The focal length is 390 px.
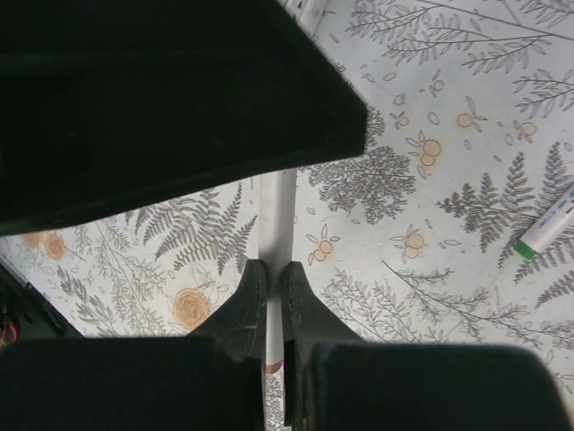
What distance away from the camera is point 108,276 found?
0.36 metres

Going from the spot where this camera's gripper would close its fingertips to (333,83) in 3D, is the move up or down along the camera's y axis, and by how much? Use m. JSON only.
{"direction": "up", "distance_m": 0.048}

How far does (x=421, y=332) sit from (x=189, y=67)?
24.1 cm

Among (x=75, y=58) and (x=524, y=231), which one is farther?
(x=524, y=231)

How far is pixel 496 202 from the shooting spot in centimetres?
23.3

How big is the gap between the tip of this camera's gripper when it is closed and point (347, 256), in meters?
0.13

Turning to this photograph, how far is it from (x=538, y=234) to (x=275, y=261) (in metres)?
0.17

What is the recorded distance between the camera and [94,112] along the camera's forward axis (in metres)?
0.07

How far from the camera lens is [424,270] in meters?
0.25

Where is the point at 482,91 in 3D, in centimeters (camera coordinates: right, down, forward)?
(11.5, -7.3, 22.9)

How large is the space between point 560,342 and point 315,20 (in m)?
0.25

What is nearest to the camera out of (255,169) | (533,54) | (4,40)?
(4,40)

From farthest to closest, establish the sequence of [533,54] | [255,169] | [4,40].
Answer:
[533,54] > [255,169] > [4,40]

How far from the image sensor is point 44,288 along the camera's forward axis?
0.40 metres

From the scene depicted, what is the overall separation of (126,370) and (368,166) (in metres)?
0.24

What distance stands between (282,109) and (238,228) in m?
0.23

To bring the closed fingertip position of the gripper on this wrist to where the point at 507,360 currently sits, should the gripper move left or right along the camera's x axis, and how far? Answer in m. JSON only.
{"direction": "right", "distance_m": 0.022}

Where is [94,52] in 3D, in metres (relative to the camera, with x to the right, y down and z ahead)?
(-0.032, -0.027, 0.063)

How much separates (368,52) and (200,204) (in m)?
0.17

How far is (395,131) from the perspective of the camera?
0.25m

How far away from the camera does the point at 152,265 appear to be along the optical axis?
13.44 inches

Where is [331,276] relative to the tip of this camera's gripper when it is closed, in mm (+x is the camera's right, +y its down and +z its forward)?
(35, 23, 129)

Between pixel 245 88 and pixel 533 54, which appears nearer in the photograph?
pixel 245 88

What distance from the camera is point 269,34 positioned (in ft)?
0.25

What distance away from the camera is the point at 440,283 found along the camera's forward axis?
251mm

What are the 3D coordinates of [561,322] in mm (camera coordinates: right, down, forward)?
(161, 63, 227)

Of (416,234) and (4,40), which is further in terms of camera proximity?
(416,234)
